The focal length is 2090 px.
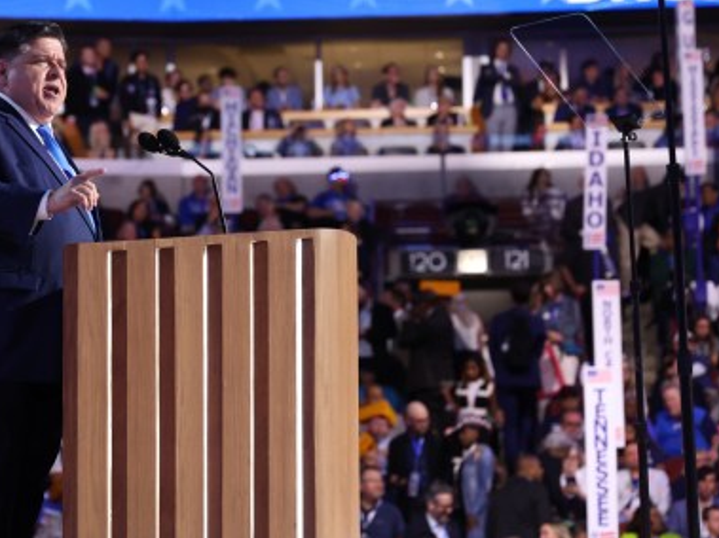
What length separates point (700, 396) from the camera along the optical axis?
13801mm

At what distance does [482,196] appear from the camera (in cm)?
1868

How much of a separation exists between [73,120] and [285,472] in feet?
49.7

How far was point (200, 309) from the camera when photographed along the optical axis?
4.70m

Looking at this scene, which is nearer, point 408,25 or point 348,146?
point 348,146

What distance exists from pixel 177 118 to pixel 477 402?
627 centimetres

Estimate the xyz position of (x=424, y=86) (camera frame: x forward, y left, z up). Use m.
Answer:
(22.76, -0.70, 1.98)

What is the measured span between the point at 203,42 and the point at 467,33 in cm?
303

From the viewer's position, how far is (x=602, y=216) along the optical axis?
13066 millimetres

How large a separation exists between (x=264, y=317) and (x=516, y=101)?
15.3 meters

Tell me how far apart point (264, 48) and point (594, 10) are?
4078 millimetres

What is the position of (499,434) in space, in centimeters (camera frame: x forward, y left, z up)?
(1374, -92, -109)

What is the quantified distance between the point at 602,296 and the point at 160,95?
969 cm

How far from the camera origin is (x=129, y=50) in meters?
24.3

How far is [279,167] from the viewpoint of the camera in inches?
778

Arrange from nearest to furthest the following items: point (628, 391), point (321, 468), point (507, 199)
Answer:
point (321, 468)
point (628, 391)
point (507, 199)

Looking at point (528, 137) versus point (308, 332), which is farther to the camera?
point (528, 137)

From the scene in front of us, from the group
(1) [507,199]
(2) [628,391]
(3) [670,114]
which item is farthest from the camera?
(1) [507,199]

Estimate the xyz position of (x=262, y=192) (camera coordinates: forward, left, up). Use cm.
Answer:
(2047, 95, 75)

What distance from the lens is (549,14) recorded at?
22.3 meters

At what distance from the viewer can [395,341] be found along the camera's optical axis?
1520 cm

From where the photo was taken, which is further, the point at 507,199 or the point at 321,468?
the point at 507,199

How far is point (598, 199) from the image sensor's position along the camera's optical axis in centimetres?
1328
